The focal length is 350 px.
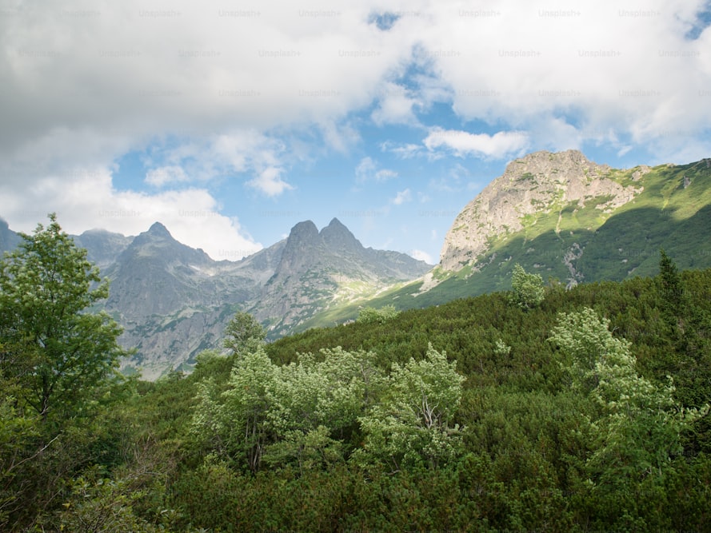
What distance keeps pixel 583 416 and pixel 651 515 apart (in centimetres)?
652

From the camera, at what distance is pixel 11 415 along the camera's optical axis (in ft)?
27.1

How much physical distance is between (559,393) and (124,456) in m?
20.0

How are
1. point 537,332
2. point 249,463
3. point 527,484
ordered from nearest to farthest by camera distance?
point 527,484 → point 249,463 → point 537,332

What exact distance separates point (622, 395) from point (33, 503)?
49.3 feet

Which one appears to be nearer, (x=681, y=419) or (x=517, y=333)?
(x=681, y=419)

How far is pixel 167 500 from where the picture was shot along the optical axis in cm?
992

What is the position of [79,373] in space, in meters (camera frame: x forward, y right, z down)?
(15.76, -12.41, 4.87)

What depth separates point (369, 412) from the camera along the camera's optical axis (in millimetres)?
16661

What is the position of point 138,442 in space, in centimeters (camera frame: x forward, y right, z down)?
(1543, -957, 782)

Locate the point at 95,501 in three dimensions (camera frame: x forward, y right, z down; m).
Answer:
(5.84, -4.34, 3.94)

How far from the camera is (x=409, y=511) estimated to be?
742cm

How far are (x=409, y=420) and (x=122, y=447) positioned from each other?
12.5 m

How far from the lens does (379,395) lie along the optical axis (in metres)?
17.9

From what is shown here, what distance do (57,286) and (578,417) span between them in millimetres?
22233

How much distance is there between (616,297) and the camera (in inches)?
1081

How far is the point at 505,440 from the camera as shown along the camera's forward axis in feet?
41.8

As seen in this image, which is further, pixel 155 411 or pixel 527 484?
pixel 155 411

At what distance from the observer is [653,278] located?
30412 mm

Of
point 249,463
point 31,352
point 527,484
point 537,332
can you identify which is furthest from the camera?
point 537,332

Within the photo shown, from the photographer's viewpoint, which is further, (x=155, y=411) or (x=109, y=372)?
(x=155, y=411)

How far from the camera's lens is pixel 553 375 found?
19.3 m

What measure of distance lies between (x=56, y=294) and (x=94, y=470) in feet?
33.9
